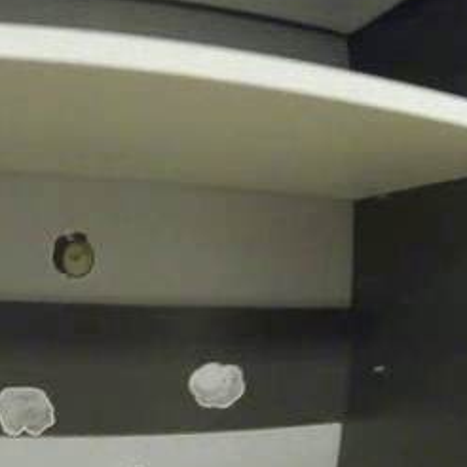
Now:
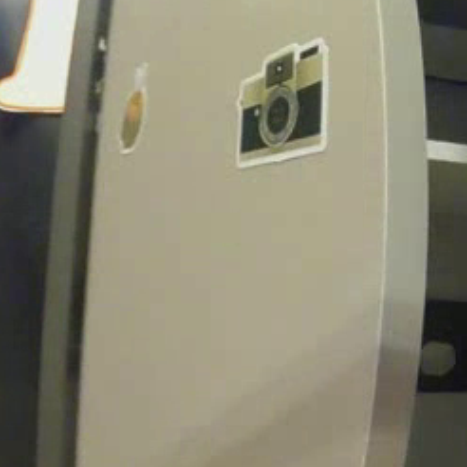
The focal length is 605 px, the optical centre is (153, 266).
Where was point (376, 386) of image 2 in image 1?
moved
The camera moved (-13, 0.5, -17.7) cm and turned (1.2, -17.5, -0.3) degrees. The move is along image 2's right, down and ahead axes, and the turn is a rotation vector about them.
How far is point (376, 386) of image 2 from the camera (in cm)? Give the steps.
In image 1: it moved, so can't triangulate
Depth by eye ≈ 12.6 cm
